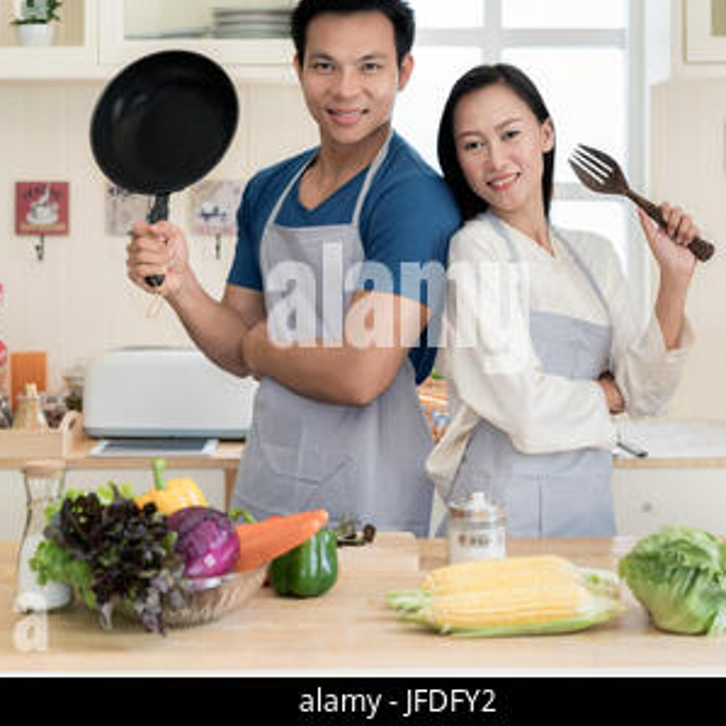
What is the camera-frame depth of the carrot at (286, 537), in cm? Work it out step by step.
Edge pixels: (238, 541), (328, 522)
Real size across the line of sight ≈ 10.3 cm
Size in the image = √((328 - 238)² + (541 - 522)²) = 92 px
Focal length ≈ 1300 px
Depth = focal length · real size / size in the image = 1300 · 10.3 / 92 = 145.5 cm
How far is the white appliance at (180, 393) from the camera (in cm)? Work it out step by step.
Edge pixels: (83, 392), (254, 394)
Real size across the line of sight ≈ 38.7 cm
Size in the image = √((254 - 83)² + (394 - 392)²) = 171 px
Depth = focal length · real size / size in the image = 1300 · 38.7 / 171 = 294.2 cm
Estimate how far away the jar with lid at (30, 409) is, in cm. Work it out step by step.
Edge pixels: (30, 383), (30, 430)
Real size across the line of sight ≈ 10.5 cm
Size in the image = 430 - 383 = 47 px
Depth = focal length · real size / size in the image = 1300 · 10.5 / 47 = 290.4 cm
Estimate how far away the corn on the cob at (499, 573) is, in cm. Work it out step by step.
Edge pixels: (421, 582), (576, 566)
Real size across the line of sight ≈ 17.2 cm
Size in the image = √((576 - 421)² + (582 - 566)²) = 156 px
Depth = focal length · real size / size in the image = 1300 · 17.2 / 156 = 143.3 cm
